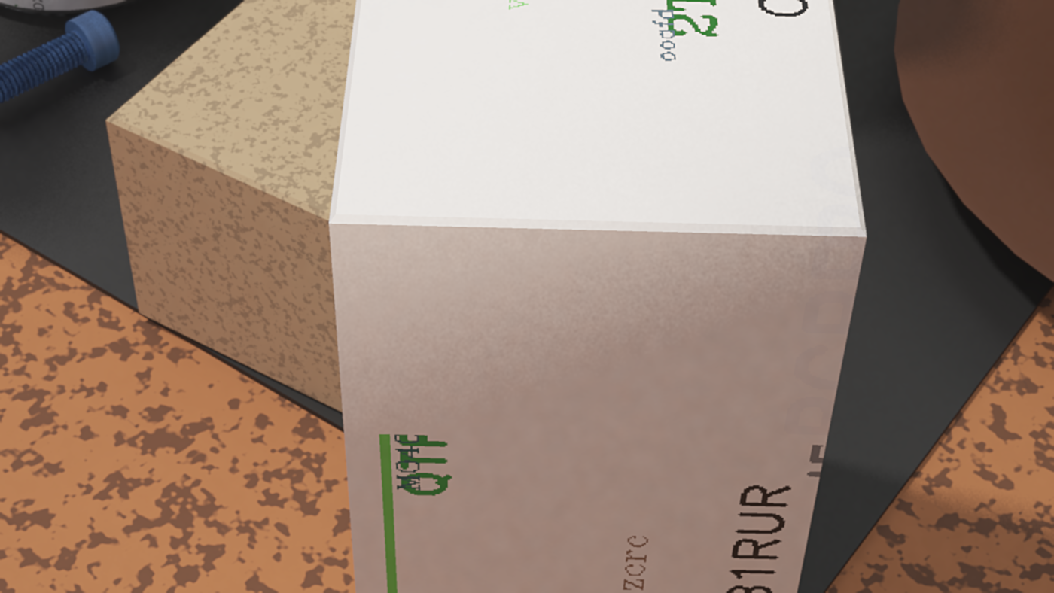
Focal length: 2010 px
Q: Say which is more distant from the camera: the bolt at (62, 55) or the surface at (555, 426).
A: the bolt at (62, 55)
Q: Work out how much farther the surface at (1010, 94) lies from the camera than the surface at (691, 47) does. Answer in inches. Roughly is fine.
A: 7 in
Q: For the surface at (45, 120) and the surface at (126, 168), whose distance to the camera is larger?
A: the surface at (45, 120)
